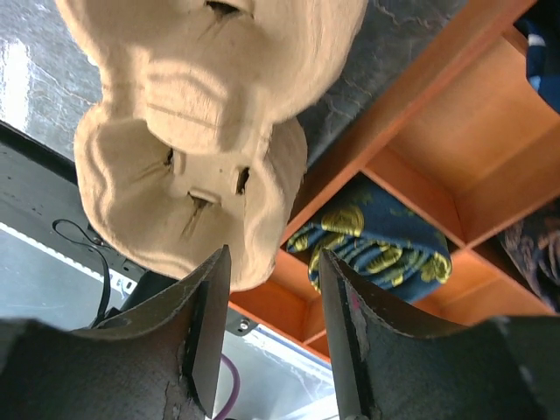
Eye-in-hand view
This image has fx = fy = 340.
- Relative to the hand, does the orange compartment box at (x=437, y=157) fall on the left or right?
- right
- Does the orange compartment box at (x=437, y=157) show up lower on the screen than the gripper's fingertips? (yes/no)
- no
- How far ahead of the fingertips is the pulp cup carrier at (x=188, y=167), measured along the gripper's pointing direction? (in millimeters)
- around 70 mm
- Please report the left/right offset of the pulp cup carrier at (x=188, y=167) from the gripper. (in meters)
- left by 0.051 m
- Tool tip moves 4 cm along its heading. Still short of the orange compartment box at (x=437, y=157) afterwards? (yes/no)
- yes
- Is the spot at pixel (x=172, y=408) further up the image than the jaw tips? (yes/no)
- no
